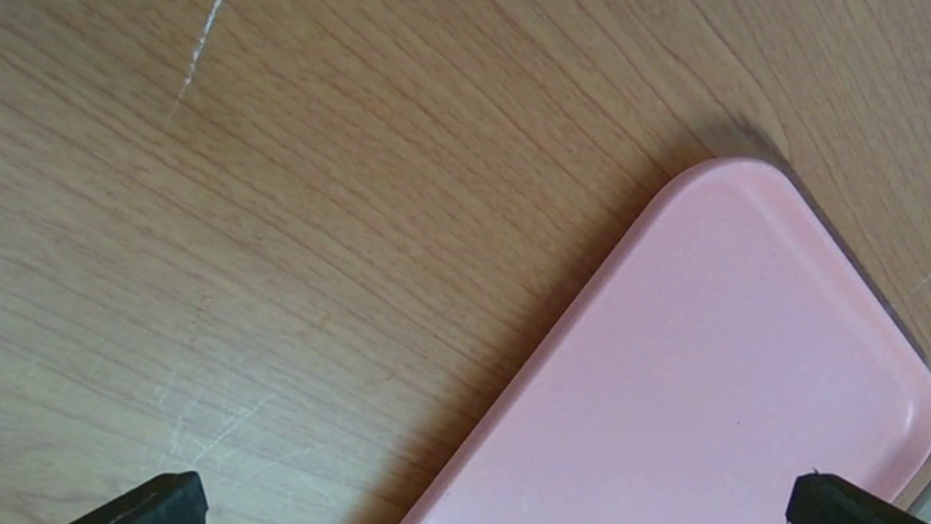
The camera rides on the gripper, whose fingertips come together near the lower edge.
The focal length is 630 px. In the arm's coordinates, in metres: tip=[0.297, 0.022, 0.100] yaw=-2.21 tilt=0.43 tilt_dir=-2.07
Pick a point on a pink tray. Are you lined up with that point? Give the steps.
Pink tray: pixel (725, 362)
Spot straight below the gripper: (363, 305)
Error right in the image ≈ 0.130 m
Error up in the image ≈ -0.044 m
Image right, in the arm's axes = (cos(yaw), sin(yaw)) = (cos(-2.21), sin(-2.21)) = (-0.597, -0.803)
Image up, in the arm's axes = (-sin(yaw), cos(yaw)) = (0.803, -0.597)
Move = error right * image right + error up * image up = 0.130 * (-0.597, -0.803) + (-0.044) * (0.803, -0.597) = (-0.113, -0.078) m
Goal = tip + move = (0.297, 0.022) + (-0.113, -0.078) = (0.184, -0.056) m
Distance to move = sqrt((-0.113)^2 + (-0.078)^2) = 0.137 m
Lined up (within 0.02 m)? 0.137 >= 0.02, so no
